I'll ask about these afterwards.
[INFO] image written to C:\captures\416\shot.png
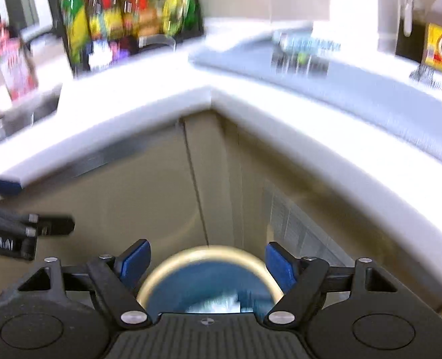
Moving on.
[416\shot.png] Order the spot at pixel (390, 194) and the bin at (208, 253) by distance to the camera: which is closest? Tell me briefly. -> The spot at pixel (390, 194), it seems.
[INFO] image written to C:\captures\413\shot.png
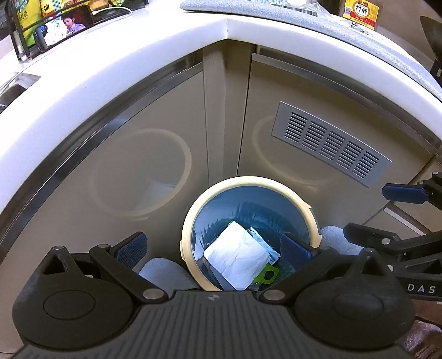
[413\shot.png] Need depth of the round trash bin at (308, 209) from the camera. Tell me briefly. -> 0.427 metres from the camera.
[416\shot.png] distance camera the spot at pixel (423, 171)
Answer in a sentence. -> The depth is 0.157 metres.
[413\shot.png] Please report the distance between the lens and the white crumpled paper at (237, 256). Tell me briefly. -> About 0.550 metres.
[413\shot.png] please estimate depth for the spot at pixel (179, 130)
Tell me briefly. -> Maybe 0.304 metres.
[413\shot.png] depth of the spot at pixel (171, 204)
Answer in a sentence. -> That's 0.399 metres.
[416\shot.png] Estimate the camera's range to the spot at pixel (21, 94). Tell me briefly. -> 0.552 metres.
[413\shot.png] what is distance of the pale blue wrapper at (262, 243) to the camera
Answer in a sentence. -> The pale blue wrapper at (262, 243) sits about 0.592 metres away.
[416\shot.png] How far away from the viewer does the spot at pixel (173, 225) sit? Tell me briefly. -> Around 0.478 metres.
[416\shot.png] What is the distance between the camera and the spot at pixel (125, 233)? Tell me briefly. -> Around 0.425 metres.
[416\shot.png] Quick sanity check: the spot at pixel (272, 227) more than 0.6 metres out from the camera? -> nope
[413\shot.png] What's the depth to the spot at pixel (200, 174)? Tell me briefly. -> Approximately 0.452 metres.
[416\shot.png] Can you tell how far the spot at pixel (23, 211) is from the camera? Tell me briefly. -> Roughly 0.293 metres.
